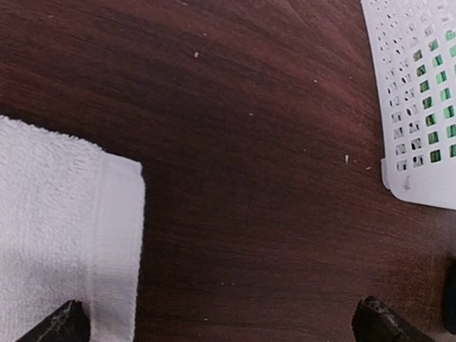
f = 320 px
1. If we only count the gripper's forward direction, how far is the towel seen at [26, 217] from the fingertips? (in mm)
13 millimeters.
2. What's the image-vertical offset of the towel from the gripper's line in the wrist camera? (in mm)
Up by 29 millimeters.
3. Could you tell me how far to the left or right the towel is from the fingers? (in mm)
Left by 65 millimeters.
